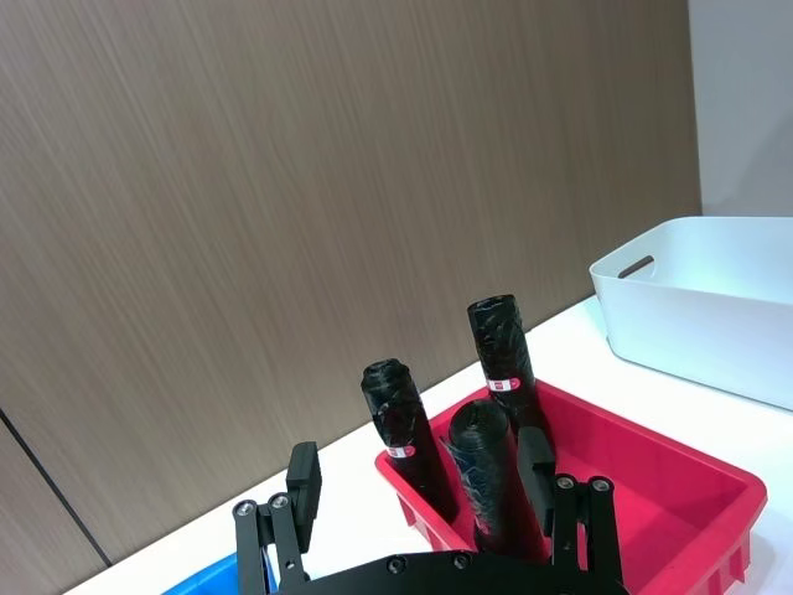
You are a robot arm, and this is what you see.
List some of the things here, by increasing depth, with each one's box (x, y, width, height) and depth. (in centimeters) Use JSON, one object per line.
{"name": "black plastic bag roll", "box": [447, 400, 99, 162], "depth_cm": 28.1}
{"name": "red plastic basket", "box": [375, 382, 392, 213], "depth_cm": 36.0}
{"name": "black plastic bag roll", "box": [361, 358, 97, 164], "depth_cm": 38.7}
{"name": "black plastic bag roll", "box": [467, 295, 79, 140], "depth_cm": 42.9}
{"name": "white plastic bin", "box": [590, 217, 203, 192], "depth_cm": 44.7}

